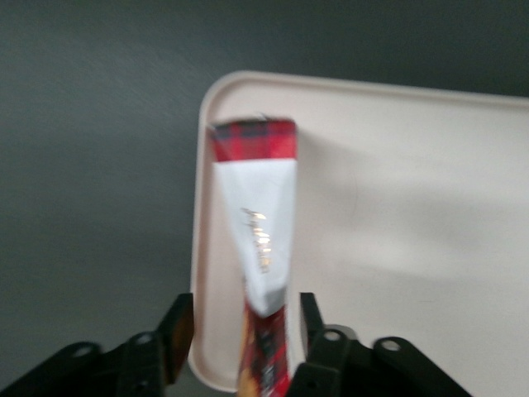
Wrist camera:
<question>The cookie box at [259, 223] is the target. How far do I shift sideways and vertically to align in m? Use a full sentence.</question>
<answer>The gripper is lined up with the cookie box at [259, 223] once it moves 0.009 m right and 0.046 m up.</answer>
